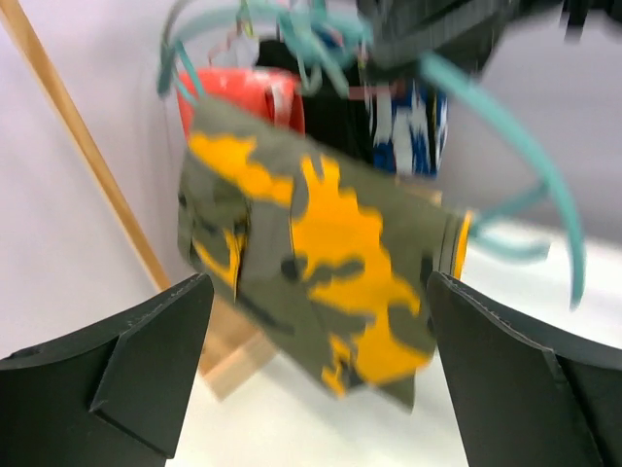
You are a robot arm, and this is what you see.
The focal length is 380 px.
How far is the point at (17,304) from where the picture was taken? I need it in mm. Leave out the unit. 573
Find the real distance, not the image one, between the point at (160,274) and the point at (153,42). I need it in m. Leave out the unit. 0.382
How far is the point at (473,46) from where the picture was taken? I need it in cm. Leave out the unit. 19.9
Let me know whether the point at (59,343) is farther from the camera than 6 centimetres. Yes
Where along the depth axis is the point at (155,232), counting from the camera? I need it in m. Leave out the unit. 0.709
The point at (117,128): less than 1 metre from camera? Yes
